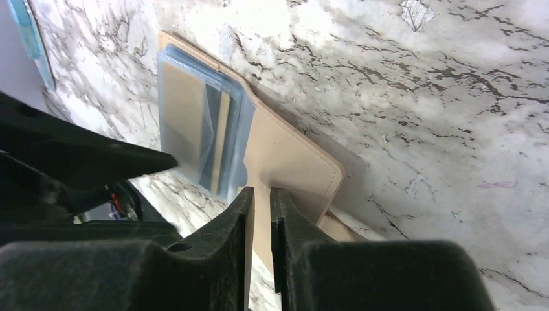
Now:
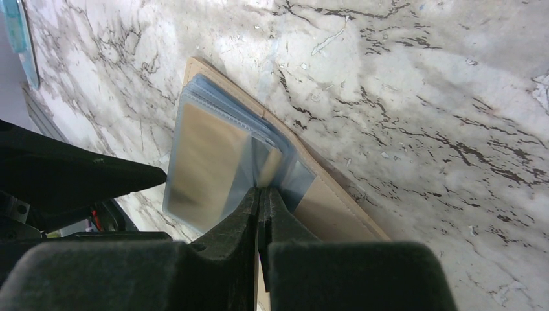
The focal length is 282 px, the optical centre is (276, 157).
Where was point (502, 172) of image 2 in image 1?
[394, 84]
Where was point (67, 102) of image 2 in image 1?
[79, 98]
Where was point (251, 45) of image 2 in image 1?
[211, 15]
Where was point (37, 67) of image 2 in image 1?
[51, 69]
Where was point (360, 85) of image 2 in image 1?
[291, 34]
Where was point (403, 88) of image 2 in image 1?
[320, 29]
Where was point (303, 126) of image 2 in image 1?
[258, 78]
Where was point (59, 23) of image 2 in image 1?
[64, 25]
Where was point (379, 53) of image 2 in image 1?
[300, 4]
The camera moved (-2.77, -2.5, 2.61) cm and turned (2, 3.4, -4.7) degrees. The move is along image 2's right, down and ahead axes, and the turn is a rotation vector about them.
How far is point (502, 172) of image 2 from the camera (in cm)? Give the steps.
Match in image 1: (394, 84)
Lens distortion: small
With the camera's turn undone = (394, 84) rotated by (-2, -3.4, 4.7) degrees = (379, 105)
Parallax in x = 379 − 502 = -123 px
Pixels from centre = 379 − 276 = 103 px
Depth = (focal length × move right − pixels from centre × move ahead) / parallax = (282 × (-2.77) − 103 × 2.61) / (-123) = (-781.14 − 268.83) / (-123) = -1049.97 / (-123) = 8.5 cm
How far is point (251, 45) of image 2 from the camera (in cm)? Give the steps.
Match in image 1: (211, 15)
Lens distortion: small
With the camera's turn undone = (211, 15) rotated by (-2, -3.4, 4.7) degrees = (206, 20)
Parallax in x = 206 − 251 = -45 px
Pixels from centre = 206 − 276 = -70 px
Depth = (focal length × move right − pixels from centre × move ahead) / parallax = (282 × (-2.77) − (-70) × 2.61) / (-45) = (-781.14 − (-182.7)) / (-45) = -598.44 / (-45) = 13.3 cm
